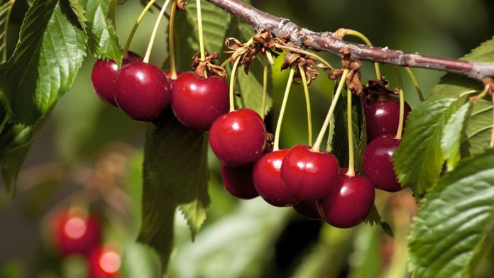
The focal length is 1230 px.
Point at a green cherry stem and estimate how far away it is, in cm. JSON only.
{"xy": [350, 135], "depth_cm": 47.4}
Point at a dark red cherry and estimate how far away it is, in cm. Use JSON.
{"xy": [309, 172], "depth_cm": 46.2}
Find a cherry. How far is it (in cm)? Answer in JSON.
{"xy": [142, 91], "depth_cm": 49.4}
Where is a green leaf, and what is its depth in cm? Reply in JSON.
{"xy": [423, 145], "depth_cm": 46.9}
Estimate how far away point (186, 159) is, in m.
0.565
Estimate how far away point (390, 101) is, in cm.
50.1
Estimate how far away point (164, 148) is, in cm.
55.5
